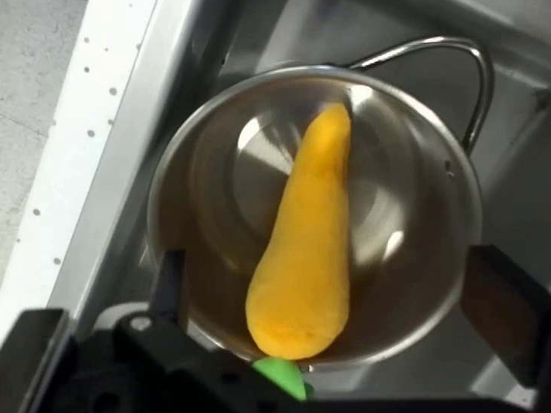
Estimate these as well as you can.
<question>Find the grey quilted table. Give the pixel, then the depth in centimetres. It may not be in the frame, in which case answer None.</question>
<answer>None</answer>
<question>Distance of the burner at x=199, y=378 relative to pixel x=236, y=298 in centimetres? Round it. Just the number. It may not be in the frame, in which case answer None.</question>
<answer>None</answer>
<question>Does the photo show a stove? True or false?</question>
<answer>False</answer>
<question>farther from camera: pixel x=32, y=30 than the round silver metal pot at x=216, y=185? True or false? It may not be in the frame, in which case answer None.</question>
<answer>True</answer>
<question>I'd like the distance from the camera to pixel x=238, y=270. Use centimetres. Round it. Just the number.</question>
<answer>25</answer>
